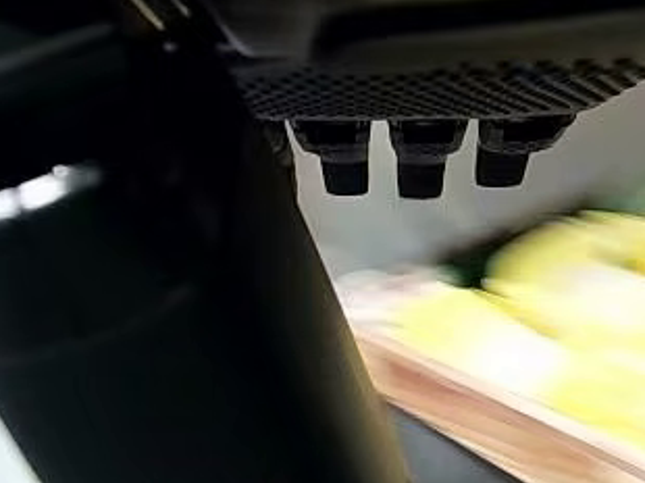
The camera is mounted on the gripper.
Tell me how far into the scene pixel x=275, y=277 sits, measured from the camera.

6.4cm

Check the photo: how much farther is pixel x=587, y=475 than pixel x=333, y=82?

28.3cm

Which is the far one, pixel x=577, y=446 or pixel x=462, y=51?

Pixel x=577, y=446

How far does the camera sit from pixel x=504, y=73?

7.0cm

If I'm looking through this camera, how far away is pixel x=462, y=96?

7.9cm

